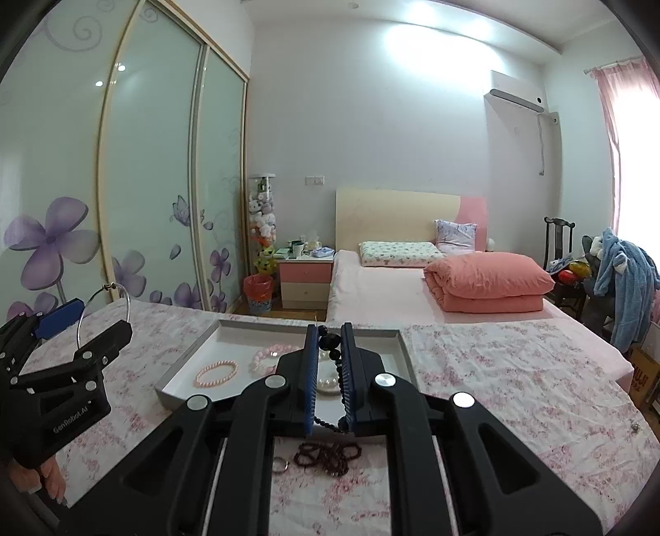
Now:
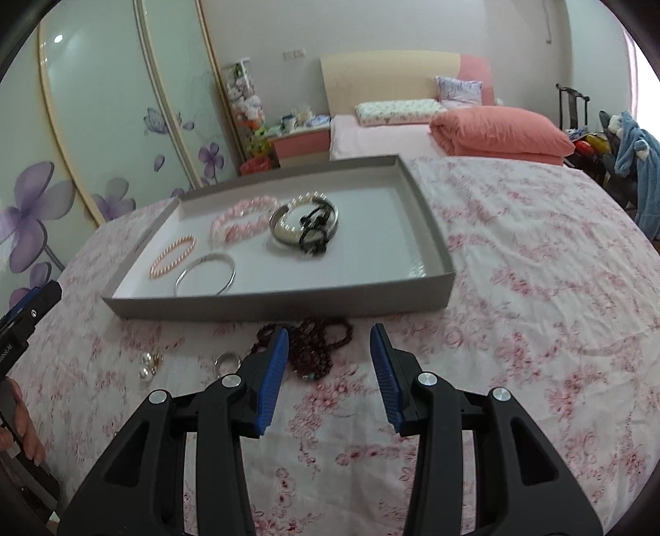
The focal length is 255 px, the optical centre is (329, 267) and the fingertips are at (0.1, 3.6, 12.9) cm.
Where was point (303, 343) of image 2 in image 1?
[331, 455]
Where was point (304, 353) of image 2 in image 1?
[332, 459]
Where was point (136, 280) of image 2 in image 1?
[180, 381]
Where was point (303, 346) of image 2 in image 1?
[331, 457]
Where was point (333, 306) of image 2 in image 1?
[351, 436]
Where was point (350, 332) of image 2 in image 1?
[360, 451]
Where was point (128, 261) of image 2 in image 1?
[176, 365]
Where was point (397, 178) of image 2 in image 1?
[395, 346]
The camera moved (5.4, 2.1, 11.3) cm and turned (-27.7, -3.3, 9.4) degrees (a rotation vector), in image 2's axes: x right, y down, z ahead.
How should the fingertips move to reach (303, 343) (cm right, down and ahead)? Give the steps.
In image 1: (331, 455)
Lens distortion: too large to triangulate
Depth by eye ≈ 15.4 cm
Right of the camera ≈ -1.6 cm
Down from the camera ≈ 4.8 cm
Offset = (right, down, depth) − fingertips = (-1.6, 4.8, 15.4) − (0.1, 3.6, 12.9) = (-1.7, 1.2, 2.5) cm
Between the fingers? no
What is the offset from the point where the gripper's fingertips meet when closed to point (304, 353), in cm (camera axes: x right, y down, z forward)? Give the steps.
In image 1: (332, 459)
Lens distortion: too large to triangulate
Depth by eye ≈ 14.8 cm
Right of the camera ≈ -1.5 cm
Down from the camera ≈ 5.2 cm
Offset = (right, down, depth) − fingertips = (-1.5, 5.2, 14.8) − (0.1, 3.6, 12.9) = (-1.6, 1.6, 1.9) cm
Between the fingers? no
